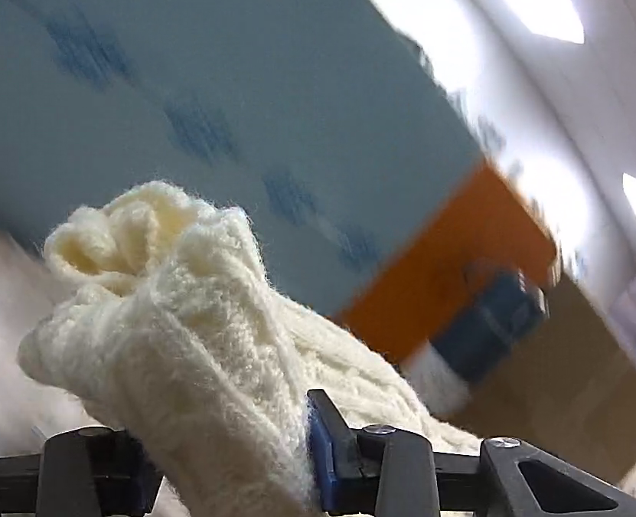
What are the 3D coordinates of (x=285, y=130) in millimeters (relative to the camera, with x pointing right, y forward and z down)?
(-20, 373, -84)

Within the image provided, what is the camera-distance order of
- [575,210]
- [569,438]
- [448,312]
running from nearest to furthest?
1. [448,312]
2. [569,438]
3. [575,210]

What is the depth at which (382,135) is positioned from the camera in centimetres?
41.0

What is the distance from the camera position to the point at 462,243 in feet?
1.818

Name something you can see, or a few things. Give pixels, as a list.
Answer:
- cream cable-knit sweater (194, 330)

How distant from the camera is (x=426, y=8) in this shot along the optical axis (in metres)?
3.802

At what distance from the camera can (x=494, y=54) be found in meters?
3.963

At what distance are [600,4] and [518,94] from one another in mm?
1425

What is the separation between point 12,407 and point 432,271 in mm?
425

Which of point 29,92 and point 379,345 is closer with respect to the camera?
point 29,92

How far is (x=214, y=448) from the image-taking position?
0.352ft

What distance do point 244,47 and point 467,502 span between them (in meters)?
0.299

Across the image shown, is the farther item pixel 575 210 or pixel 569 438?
pixel 575 210

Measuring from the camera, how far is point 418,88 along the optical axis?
40.2 centimetres

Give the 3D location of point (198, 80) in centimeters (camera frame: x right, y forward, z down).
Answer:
(-7.0, 32.9, -10.8)

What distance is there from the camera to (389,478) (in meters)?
0.086

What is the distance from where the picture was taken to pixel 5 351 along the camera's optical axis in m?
0.238

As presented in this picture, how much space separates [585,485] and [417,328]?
19.91 inches
